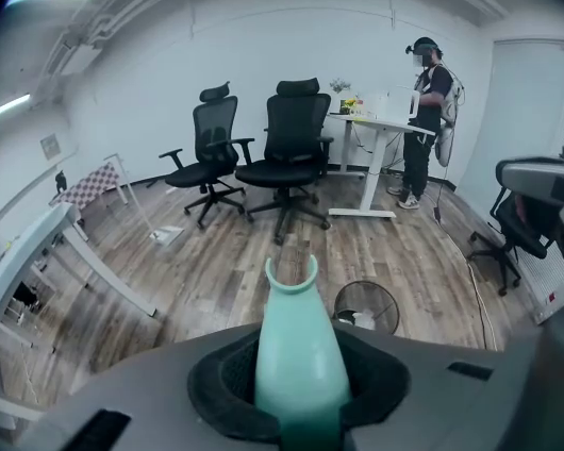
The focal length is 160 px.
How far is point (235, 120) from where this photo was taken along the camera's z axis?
200.7 centimetres

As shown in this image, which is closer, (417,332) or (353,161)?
(417,332)

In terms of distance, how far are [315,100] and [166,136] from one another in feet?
8.115

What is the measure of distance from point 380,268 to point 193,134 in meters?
2.903

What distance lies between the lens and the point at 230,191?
5.246 feet

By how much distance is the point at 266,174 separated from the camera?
0.926 metres

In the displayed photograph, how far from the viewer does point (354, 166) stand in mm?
2084

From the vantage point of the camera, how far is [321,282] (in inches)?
33.02

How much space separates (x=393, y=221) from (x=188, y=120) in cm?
293.2

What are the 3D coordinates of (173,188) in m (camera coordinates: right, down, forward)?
(-1.630, -0.578, 2.197)

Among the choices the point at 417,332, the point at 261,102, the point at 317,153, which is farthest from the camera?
the point at 261,102

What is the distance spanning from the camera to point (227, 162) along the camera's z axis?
1275mm

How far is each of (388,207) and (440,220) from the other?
54.9 centimetres

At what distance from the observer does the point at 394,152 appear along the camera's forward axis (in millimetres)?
1835

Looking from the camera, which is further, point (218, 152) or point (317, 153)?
point (218, 152)

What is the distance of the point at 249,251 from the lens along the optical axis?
108.1 centimetres

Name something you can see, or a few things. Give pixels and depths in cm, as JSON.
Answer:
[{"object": "trash can", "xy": [367, 307], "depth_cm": 63.4}]

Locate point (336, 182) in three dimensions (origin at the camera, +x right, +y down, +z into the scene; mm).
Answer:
(651, -529, 1844)
